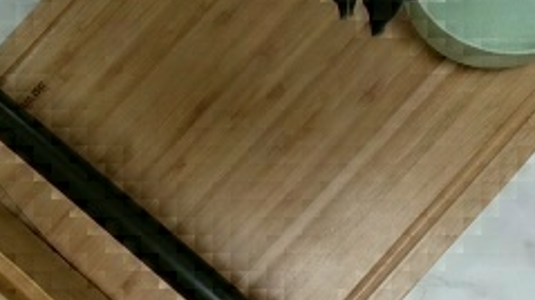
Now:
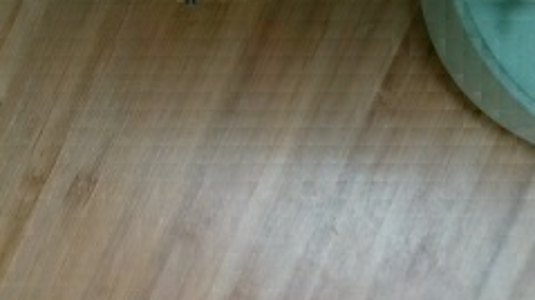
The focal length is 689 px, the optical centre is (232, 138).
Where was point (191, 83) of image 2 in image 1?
out of view
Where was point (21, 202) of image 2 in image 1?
[193, 16]
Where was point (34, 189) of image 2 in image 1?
[201, 12]
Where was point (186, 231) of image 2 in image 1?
[265, 51]
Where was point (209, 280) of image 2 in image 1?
[268, 76]
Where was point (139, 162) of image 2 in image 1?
[253, 14]
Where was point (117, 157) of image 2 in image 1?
[244, 9]
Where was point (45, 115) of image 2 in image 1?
out of view
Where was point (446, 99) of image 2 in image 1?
[403, 26]
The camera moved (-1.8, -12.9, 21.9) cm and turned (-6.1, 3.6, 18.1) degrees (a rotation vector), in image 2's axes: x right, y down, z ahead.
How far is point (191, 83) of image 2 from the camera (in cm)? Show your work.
Same point in image 1: out of view, so can't triangulate
Depth ≈ 21.1 cm
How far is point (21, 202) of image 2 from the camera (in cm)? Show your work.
Same point in image 1: (193, 16)
Lens distortion: small
Without the rotation = (193, 16) rotated by (6.1, -3.6, -18.1) degrees = (100, -36)
Disparity in y = -36 − 202 = -238 px
Pixels from centre = -36 − 138 = -174 px
Depth = (focal length × move down − pixels from centre × move ahead) ÷ disparity = (689 × (-12.9) − (-174) × 21.9) ÷ (-238) = (-8888.1 − (-3810.6)) ÷ (-238) = -5077.5 ÷ (-238) = 21.3 cm
